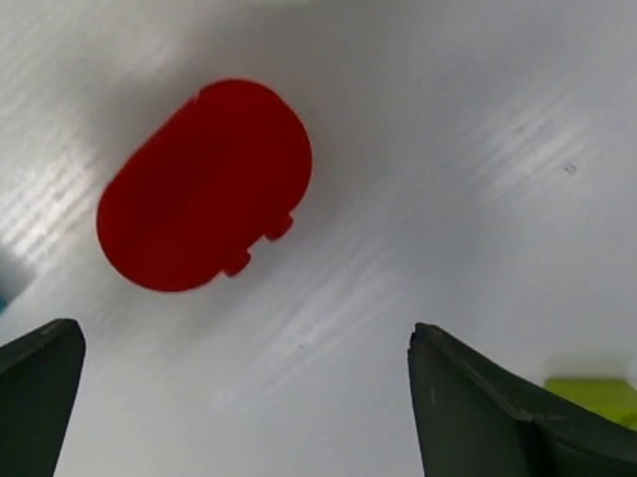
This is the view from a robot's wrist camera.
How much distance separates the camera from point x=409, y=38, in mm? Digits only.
181
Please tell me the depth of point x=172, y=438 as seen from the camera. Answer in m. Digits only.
0.212
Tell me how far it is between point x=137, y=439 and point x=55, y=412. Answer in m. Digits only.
0.090
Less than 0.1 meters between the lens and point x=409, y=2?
no
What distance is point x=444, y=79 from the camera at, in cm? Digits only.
18.6
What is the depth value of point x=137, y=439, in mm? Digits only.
210
